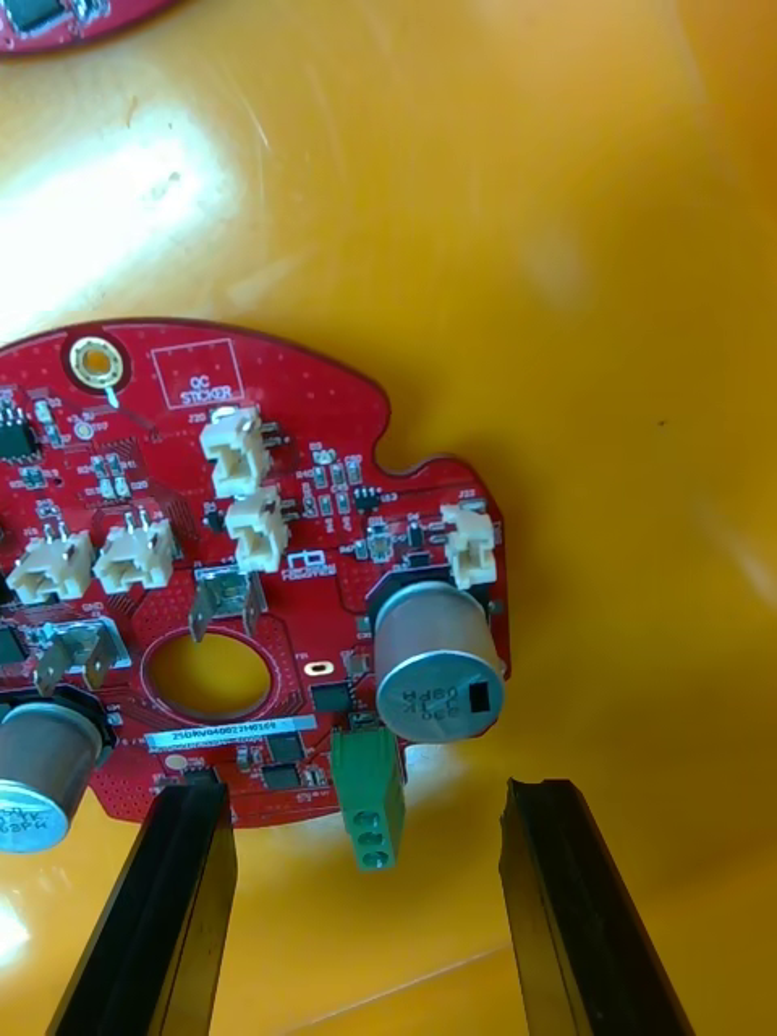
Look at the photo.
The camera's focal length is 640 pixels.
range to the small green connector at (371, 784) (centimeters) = 10
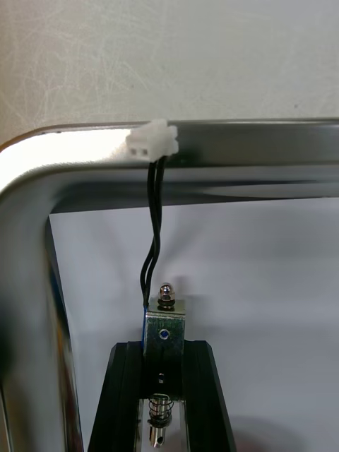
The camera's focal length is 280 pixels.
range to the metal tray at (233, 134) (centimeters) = 7
